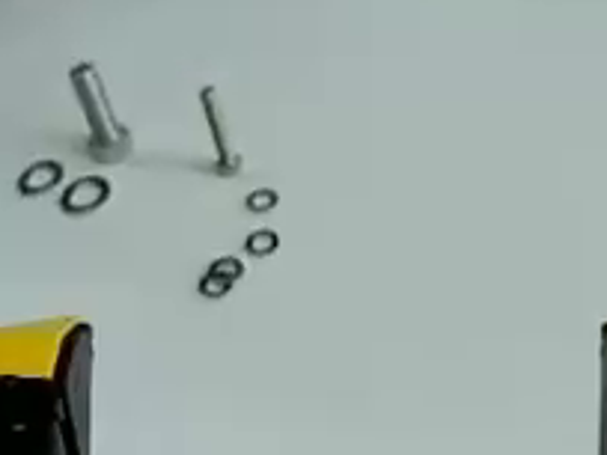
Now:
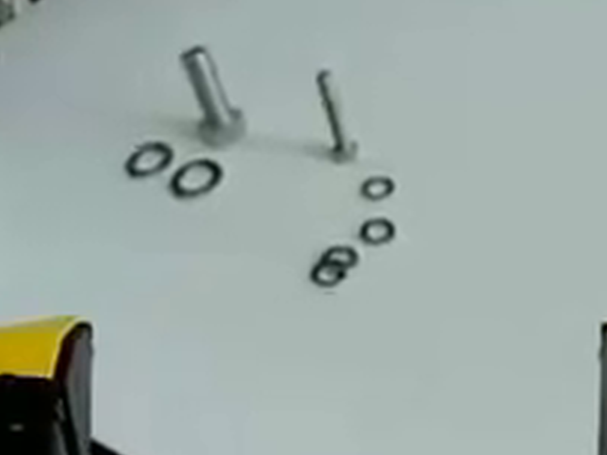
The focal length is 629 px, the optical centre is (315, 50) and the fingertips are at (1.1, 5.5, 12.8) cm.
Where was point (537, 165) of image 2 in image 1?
[422, 175]
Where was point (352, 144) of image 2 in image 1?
[236, 157]
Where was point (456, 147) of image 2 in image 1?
[340, 159]
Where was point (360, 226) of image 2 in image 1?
[245, 238]
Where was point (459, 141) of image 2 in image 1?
[343, 153]
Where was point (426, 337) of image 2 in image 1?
[315, 345]
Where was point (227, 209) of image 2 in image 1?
[116, 225]
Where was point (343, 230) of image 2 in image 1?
[229, 242]
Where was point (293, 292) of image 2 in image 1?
[181, 306]
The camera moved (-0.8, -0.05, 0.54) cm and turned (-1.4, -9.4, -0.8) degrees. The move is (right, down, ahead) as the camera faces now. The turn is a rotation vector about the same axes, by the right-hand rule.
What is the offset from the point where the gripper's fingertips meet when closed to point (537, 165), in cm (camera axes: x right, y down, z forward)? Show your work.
Same point in image 1: (422, 175)
Lens distortion: too large to triangulate
Depth ~ 34.3 cm
Right of the camera ~ 12.7 cm
Down from the camera ~ 6.6 cm
From the fingertips = (right, down, depth) - fingertips = (12.7, 6.6, 34.3) - (1.1, 5.5, 12.8) = (11.6, 1.1, 21.5) cm
Between the fingers? no
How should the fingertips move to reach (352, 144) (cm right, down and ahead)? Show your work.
Same point in image 1: (236, 157)
Lens distortion: too large to triangulate
Depth ~ 39.0 cm
Right of the camera = (x - centre x) * depth / focal length = (352 - 315) * 39.0 / 629 = 2.3 cm
Down from the camera = (y - centre y) * depth / focal length = (144 - 50) * 39.0 / 629 = 5.8 cm
From the fingertips = (right, down, depth) - fingertips = (2.3, 5.8, 39.0) - (1.1, 5.5, 12.8) = (1.2, 0.3, 26.2) cm
Between the fingers? no
